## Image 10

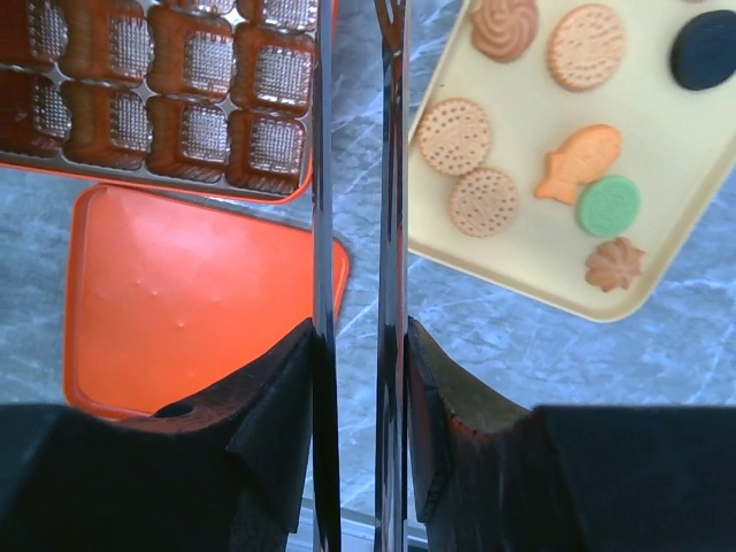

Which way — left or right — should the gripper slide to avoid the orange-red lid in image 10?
right
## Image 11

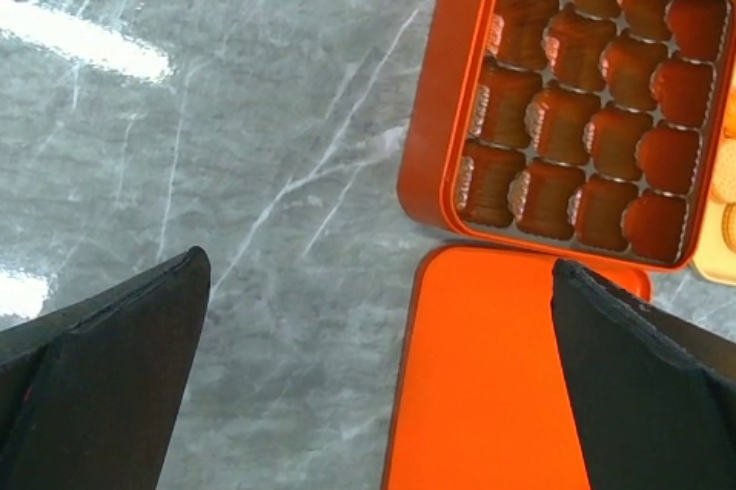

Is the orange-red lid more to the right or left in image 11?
right
